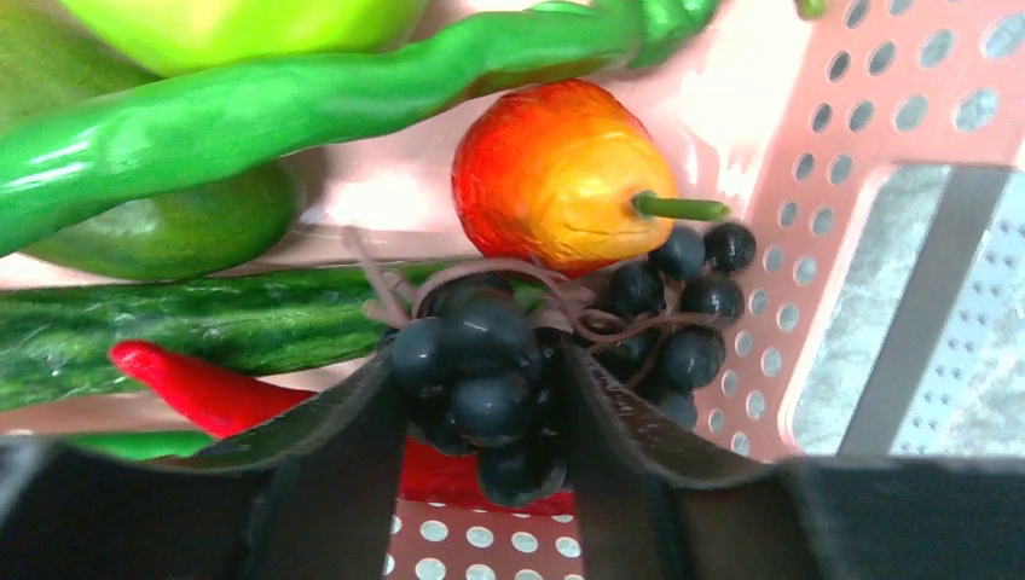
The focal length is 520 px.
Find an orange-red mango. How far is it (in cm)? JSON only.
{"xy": [550, 175], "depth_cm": 11.7}
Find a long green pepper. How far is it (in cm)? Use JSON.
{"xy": [278, 109], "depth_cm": 10.3}
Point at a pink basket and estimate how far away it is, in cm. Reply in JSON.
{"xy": [847, 109], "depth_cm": 14.5}
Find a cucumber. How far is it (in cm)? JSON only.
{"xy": [157, 332], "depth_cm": 13.9}
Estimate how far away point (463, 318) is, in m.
0.107
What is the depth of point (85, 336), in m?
0.136
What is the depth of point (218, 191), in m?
0.129
